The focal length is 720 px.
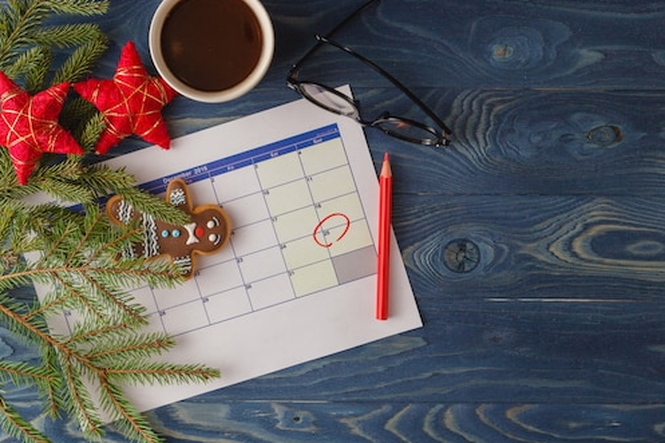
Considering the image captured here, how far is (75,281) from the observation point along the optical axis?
762 mm

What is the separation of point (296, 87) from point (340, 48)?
7 centimetres

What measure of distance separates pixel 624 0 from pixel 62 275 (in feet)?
2.28

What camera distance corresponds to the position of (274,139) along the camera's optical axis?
825mm

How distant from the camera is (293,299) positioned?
83 cm

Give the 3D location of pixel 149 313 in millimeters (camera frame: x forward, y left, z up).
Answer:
(826, 213, -107)

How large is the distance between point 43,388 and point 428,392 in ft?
1.43

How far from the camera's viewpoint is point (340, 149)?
0.83m

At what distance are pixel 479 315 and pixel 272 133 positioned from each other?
321mm

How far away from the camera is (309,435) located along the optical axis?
0.85 metres

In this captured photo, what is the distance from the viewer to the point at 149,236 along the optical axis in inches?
32.1

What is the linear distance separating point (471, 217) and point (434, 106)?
0.14 metres

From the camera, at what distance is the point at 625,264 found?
33.4 inches

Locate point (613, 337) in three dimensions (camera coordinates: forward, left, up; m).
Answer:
(0.85, -0.33, -0.14)

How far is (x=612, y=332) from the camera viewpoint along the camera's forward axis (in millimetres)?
849

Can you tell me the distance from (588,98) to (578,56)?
0.05 m

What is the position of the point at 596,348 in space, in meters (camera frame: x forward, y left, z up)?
(0.85, -0.31, -0.15)

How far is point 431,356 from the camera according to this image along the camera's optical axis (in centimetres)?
85
